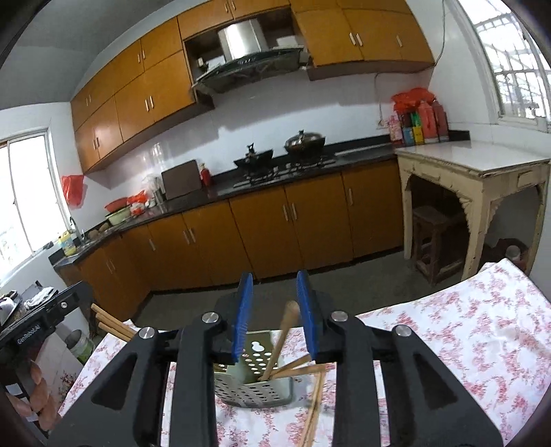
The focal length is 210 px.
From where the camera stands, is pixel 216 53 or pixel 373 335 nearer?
pixel 373 335

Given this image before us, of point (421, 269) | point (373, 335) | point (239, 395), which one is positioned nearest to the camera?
point (373, 335)

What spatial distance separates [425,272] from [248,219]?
1.24 metres

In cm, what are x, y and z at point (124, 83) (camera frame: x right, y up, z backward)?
(-137.5, 127.3, -123.9)

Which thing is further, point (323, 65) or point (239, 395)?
point (323, 65)

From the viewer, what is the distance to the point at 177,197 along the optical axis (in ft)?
6.23

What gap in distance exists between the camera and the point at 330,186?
1.30m

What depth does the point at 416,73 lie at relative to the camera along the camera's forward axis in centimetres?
133.4

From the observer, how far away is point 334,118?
1.63 m

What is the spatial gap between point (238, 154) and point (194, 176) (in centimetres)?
47.0

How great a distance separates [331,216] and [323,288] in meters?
0.51

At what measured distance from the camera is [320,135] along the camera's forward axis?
140.8 centimetres

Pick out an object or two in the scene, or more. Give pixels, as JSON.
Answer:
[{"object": "floral tabletop", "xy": [465, 337]}]

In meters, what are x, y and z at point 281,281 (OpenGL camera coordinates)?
(0.051, -0.453, -1.618)

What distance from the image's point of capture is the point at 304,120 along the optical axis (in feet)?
5.46

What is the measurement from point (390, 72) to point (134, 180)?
2869 mm

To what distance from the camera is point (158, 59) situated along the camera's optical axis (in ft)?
3.83

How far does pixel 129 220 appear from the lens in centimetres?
170.8
